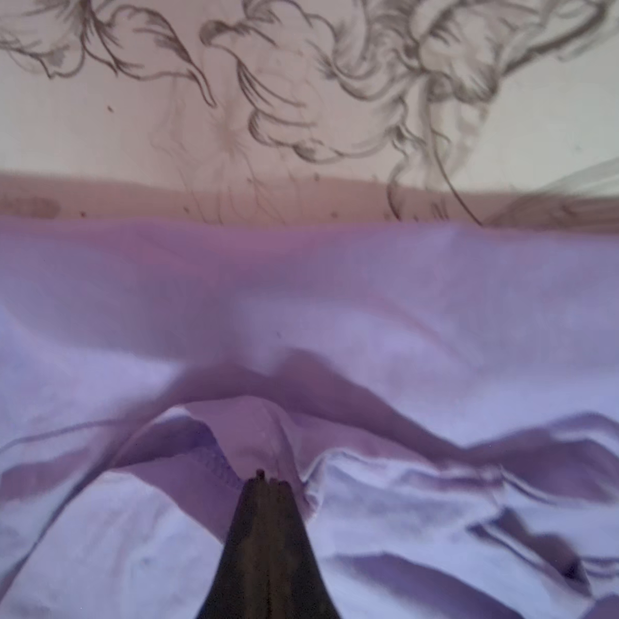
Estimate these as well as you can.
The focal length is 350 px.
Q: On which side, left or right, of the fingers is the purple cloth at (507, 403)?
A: right
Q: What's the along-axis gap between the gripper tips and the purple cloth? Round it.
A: 1 inch
